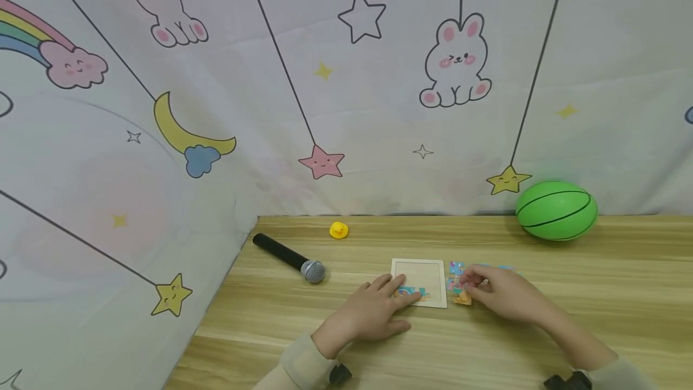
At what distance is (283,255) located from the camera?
0.646 m

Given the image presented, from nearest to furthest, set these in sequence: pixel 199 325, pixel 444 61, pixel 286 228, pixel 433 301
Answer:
pixel 444 61, pixel 433 301, pixel 199 325, pixel 286 228

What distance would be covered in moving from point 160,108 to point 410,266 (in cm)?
62.1

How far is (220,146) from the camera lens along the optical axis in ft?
2.022

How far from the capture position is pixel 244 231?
0.721 meters

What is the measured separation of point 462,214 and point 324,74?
475mm

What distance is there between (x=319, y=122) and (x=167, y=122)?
1.014 ft

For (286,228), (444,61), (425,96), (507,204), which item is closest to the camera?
(444,61)

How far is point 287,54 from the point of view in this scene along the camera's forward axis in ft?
1.421

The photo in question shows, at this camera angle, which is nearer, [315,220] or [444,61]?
[444,61]

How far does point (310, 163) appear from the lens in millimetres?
591

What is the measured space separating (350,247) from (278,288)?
19.0 cm

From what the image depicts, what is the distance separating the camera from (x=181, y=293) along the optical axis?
0.530 meters

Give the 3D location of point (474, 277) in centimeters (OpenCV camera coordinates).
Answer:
(22.1, 16.5, 47.4)

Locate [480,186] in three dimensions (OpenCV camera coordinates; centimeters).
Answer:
(29.1, -2.1, 59.5)

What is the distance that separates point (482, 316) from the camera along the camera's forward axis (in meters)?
0.476

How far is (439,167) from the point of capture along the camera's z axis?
0.563 meters

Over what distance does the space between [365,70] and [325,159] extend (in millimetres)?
217

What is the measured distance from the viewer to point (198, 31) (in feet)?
1.380

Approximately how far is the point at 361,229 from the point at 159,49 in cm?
56.4

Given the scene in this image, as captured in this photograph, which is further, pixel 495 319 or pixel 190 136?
pixel 190 136

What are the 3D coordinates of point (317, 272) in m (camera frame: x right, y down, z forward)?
(-0.073, 0.187, 0.571)

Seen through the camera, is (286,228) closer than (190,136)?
No
